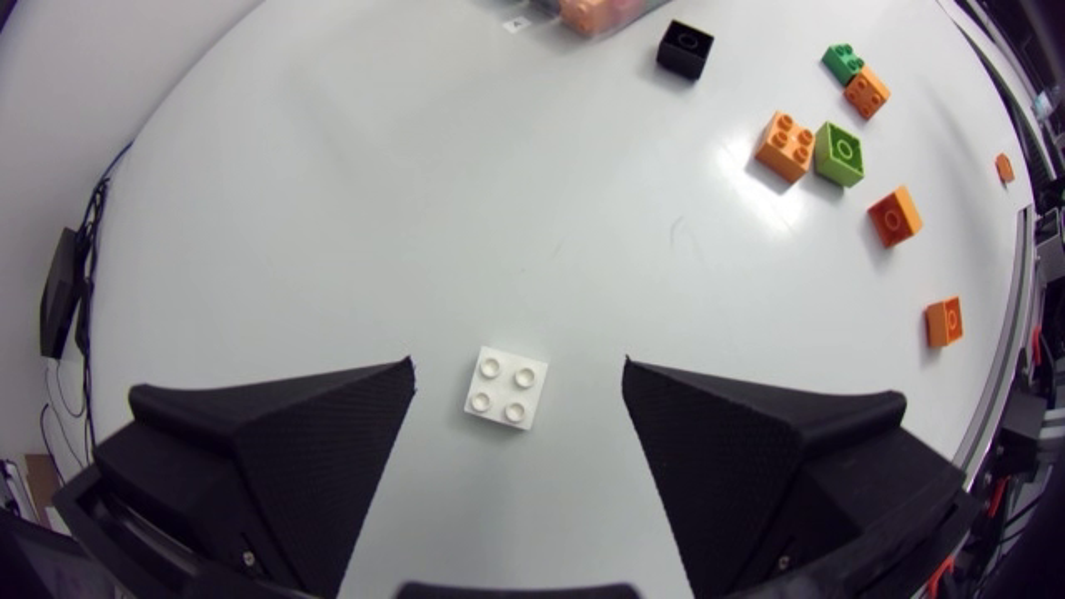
the white brick at <506, 388> grasp width ... 32mm.
camera-to-white brick at <506, 388> distance ... 165mm.
